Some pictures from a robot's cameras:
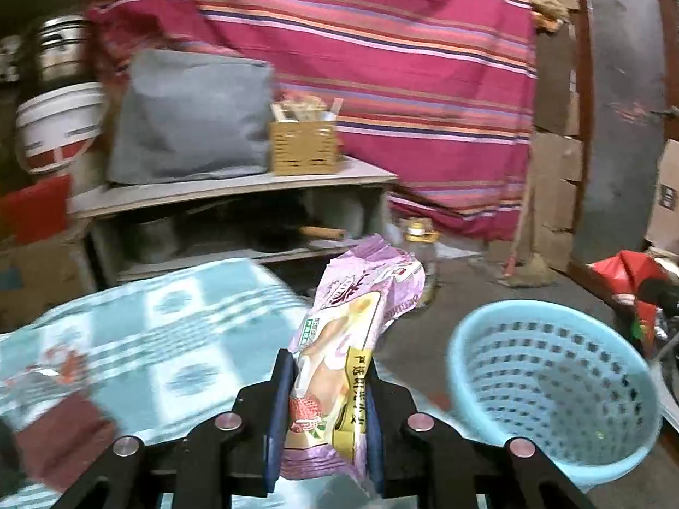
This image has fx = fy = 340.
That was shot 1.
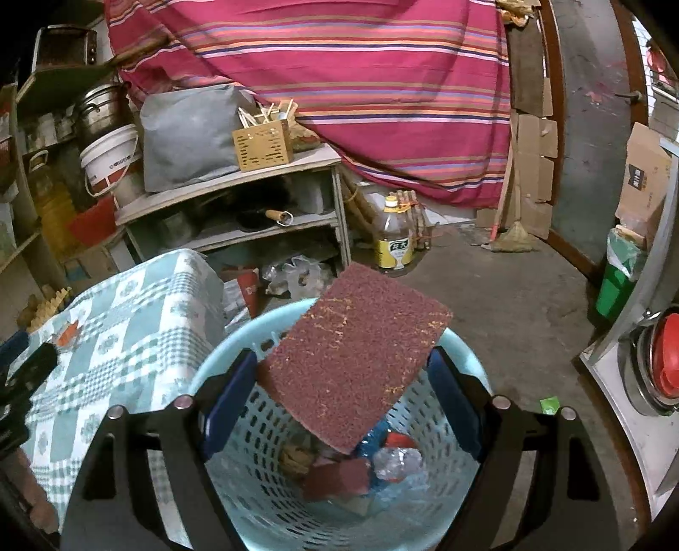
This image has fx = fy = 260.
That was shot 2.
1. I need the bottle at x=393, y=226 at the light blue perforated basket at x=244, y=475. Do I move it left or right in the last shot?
left
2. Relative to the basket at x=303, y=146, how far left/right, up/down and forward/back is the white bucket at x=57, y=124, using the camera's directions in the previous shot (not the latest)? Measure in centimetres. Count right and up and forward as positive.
-68.3, 11.1, -12.0
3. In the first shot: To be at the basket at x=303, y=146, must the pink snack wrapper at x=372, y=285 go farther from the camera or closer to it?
farther
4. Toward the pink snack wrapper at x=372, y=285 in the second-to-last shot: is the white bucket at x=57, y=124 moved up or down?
down
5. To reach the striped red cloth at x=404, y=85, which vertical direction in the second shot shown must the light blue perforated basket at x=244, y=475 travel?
up
